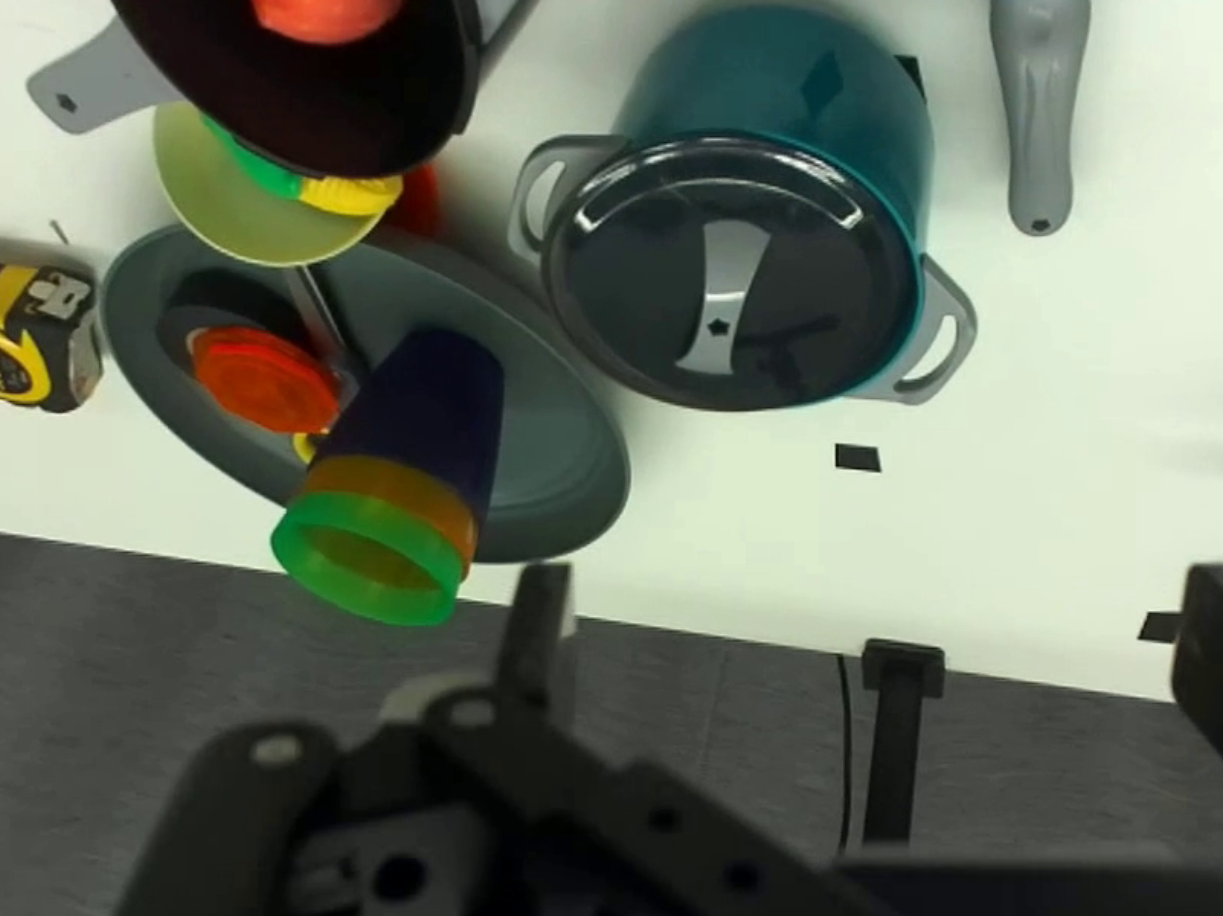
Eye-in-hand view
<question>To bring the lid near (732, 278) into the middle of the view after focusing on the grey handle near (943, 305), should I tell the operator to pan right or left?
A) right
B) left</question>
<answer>B</answer>
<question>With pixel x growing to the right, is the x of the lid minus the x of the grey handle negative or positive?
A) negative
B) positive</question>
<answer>A</answer>
